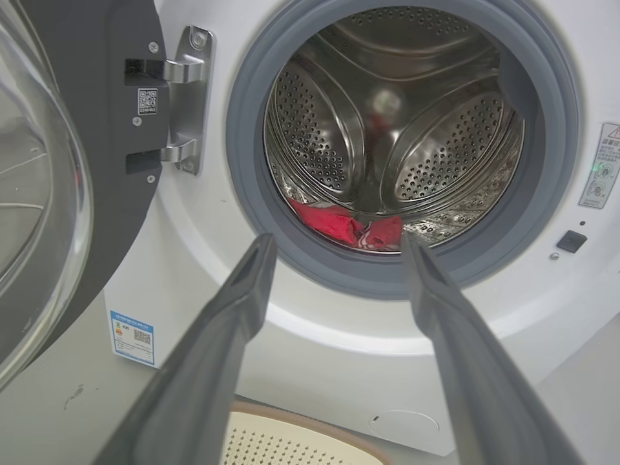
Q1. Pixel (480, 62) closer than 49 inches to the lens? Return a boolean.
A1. true

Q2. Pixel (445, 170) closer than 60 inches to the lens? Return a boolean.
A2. true

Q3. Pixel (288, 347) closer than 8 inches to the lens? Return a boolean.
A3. false

